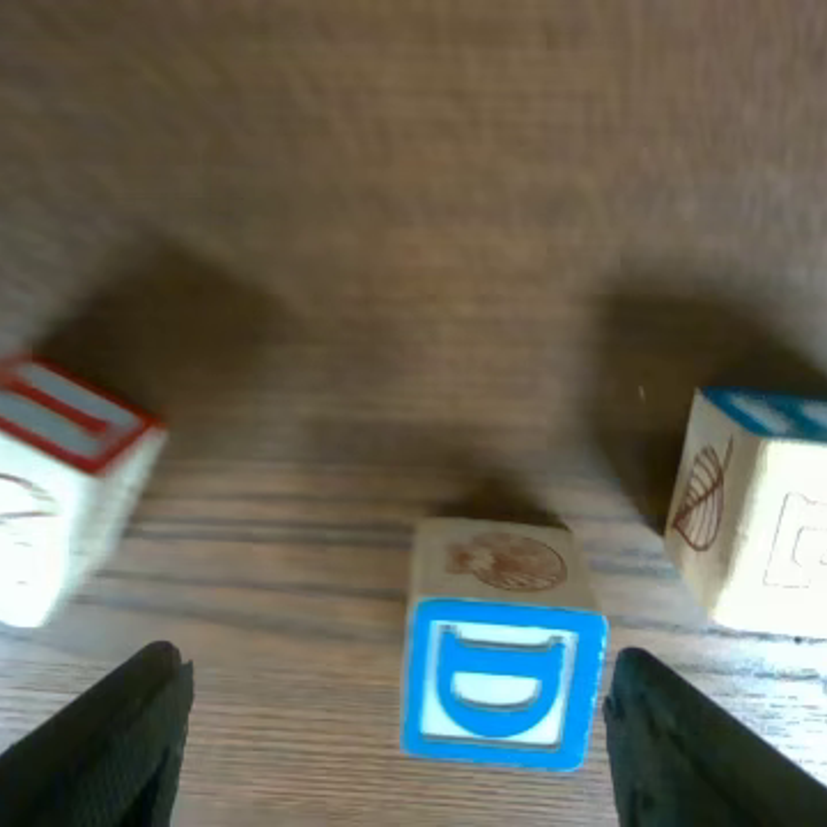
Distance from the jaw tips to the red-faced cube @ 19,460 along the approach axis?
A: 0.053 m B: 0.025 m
B
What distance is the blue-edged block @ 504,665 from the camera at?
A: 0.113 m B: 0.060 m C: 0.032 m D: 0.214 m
A
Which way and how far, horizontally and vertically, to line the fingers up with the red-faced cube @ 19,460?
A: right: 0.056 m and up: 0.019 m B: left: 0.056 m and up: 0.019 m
B
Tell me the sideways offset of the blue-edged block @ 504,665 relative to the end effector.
right: 0.017 m
